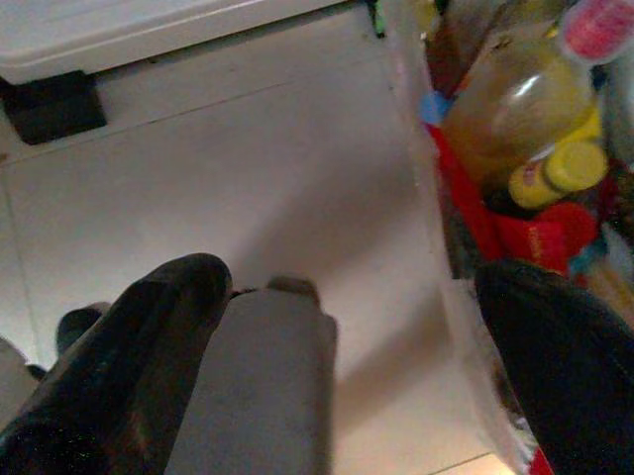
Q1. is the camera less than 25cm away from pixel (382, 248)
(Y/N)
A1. N.

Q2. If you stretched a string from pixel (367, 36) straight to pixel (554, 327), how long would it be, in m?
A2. 0.589m.

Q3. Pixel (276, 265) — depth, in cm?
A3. 54.3cm.

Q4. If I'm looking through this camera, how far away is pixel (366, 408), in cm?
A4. 52.7cm.

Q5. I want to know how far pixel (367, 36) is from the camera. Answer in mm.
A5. 575mm.

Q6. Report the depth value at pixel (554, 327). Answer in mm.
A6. 72mm.

